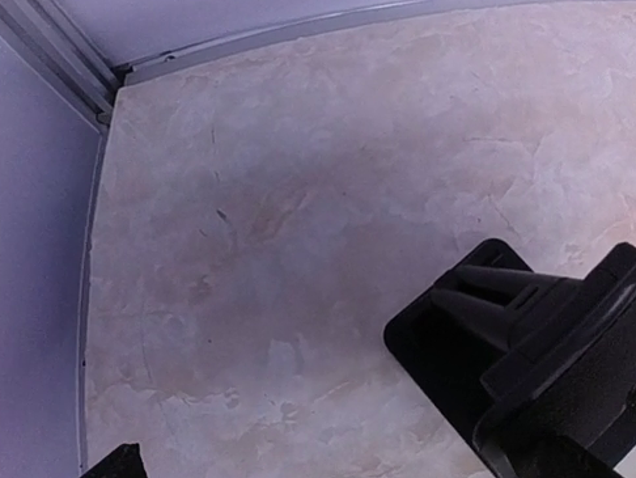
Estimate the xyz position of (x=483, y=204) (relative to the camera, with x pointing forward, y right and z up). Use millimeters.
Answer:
(211, 79, 16)

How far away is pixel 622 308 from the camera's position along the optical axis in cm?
7.4

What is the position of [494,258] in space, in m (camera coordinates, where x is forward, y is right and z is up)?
(0.193, 0.077, -0.009)

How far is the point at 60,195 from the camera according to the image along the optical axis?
0.298m

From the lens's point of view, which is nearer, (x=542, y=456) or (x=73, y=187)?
(x=542, y=456)

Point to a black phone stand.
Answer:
(546, 334)

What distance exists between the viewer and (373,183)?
22.8cm

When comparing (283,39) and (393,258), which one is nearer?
(393,258)

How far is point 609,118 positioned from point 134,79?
32.3 cm

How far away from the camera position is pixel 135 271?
243mm

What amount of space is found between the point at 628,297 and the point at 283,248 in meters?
0.172

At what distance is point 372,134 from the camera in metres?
0.239

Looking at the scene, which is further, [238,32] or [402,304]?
[238,32]

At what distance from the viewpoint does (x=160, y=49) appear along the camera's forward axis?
323 millimetres

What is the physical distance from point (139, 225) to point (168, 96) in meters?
0.092

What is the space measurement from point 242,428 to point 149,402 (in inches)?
2.08

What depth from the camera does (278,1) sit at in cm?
29.1

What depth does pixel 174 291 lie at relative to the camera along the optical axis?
23.3 cm
